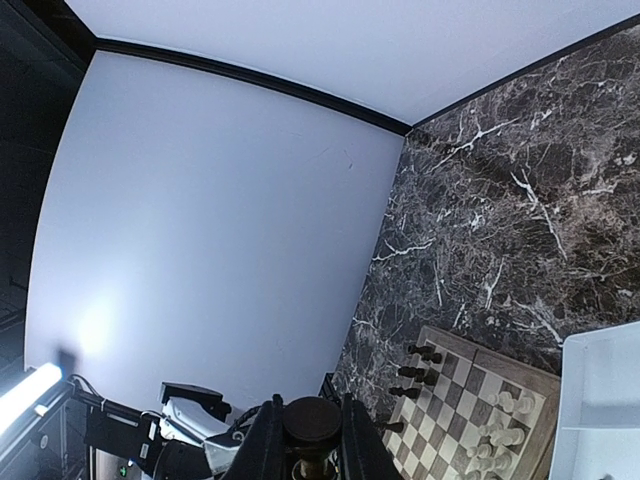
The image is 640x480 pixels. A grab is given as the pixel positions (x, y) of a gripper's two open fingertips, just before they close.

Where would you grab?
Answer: [[513, 418], [513, 454]]

